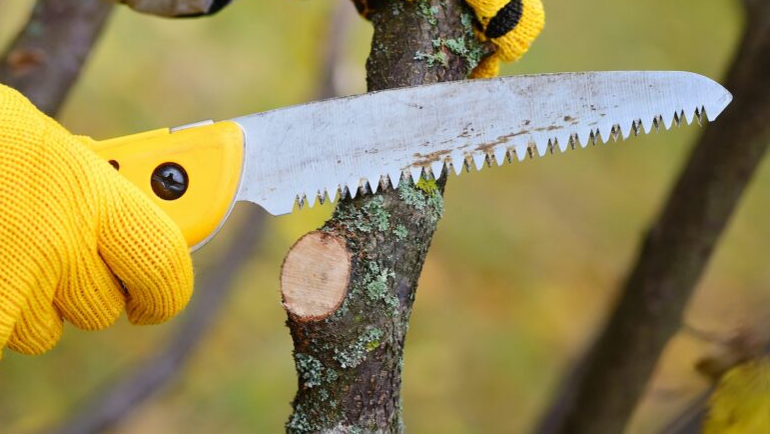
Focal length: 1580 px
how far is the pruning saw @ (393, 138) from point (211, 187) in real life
Approximately 66 mm.

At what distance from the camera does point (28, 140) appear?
Approximately 505 mm.

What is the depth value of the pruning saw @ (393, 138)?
Approximately 551 mm.

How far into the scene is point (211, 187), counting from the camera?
Approximately 546 mm.

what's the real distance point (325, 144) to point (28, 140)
Approximately 110 mm.

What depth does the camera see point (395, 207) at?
Approximately 547 mm.

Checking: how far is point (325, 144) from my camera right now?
Approximately 556 mm.

